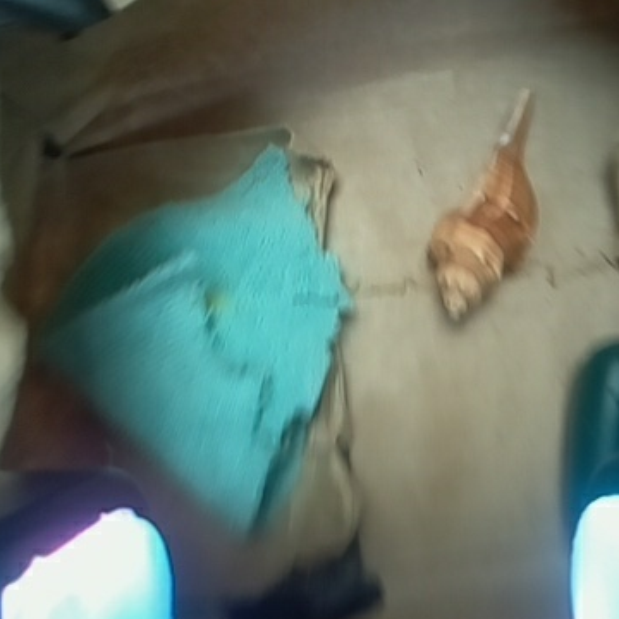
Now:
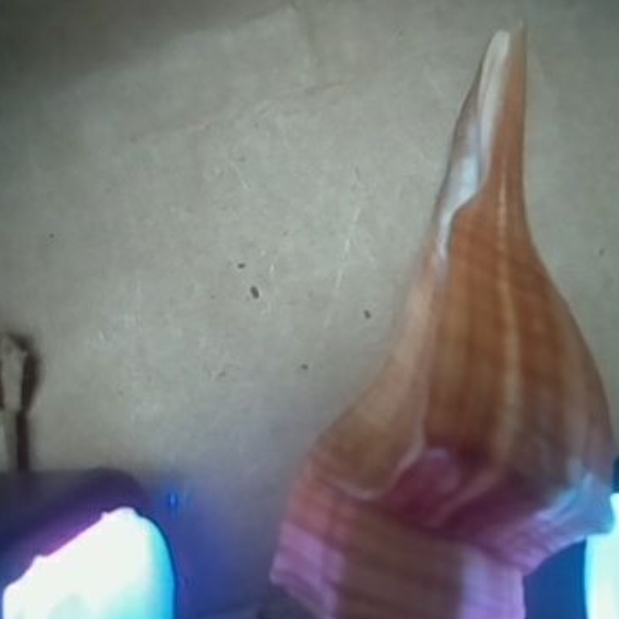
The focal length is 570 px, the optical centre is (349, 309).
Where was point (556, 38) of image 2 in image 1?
[550, 96]
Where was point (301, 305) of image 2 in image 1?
[437, 179]
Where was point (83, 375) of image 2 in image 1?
[354, 191]
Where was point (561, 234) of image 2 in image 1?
[537, 170]
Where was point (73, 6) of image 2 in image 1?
[372, 56]
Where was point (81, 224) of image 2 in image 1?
[360, 137]
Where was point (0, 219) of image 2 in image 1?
[330, 130]
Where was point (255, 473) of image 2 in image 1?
[411, 235]
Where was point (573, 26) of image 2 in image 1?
[557, 92]
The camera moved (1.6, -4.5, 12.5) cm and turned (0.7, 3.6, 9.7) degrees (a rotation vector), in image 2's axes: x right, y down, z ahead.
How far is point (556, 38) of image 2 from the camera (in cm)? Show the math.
Match in image 1: (550, 96)
Lens distortion: too large to triangulate
Depth by eye ≈ 7.5 cm
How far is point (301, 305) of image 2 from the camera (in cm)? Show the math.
Match in image 1: (437, 179)
Lens distortion: small
With the camera's turn undone = (437, 179) rotated by (-0.7, -3.6, -9.7) degrees = (378, 177)
Disparity in y = 177 - 305 = -128 px
Pixels from centre = 177 - 309 = -132 px
Depth = (focal length * move down - pixels from centre * move ahead) / disparity = (570 * (-4.5) - (-132) * 12.5) / (-128) = (-2565 - (-1650)) / (-128) = -915 / (-128) = 7.1 cm
